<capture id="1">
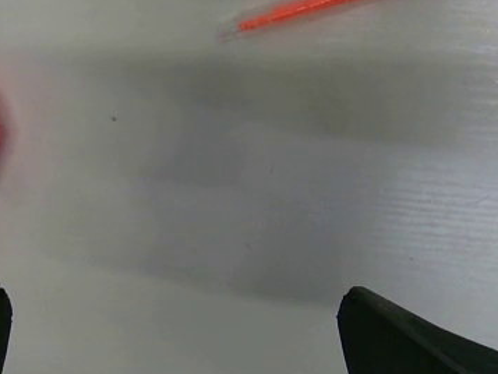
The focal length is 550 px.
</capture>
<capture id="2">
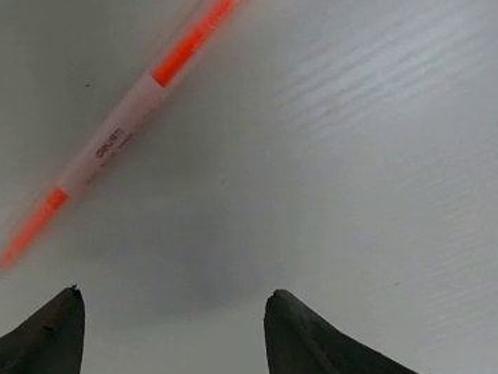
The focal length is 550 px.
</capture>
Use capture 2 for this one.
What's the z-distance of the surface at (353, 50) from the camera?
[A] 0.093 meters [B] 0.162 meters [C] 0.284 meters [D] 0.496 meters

[B]

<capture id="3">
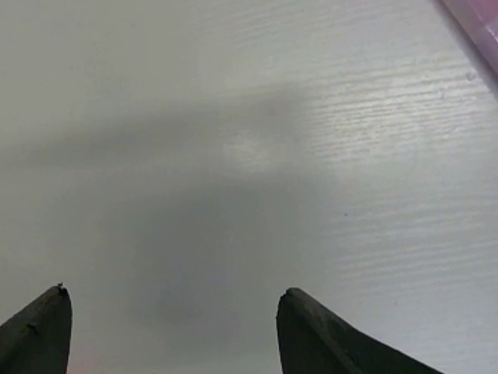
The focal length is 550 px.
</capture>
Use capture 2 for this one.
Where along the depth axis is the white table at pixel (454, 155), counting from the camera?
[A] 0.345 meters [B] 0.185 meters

[B]

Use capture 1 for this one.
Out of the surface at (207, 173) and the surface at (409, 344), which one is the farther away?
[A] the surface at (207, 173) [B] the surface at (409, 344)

[A]

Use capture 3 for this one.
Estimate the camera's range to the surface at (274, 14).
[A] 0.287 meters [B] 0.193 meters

[A]

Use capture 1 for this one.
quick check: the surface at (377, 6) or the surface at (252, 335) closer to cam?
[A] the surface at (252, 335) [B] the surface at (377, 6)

[B]

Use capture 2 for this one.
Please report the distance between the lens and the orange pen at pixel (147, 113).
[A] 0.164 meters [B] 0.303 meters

[A]

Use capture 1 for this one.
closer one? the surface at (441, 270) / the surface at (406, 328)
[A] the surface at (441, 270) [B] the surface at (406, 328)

[B]

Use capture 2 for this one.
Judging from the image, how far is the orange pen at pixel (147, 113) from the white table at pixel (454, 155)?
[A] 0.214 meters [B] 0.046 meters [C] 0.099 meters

[C]

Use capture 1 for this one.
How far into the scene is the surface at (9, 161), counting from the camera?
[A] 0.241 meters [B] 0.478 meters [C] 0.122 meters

[A]

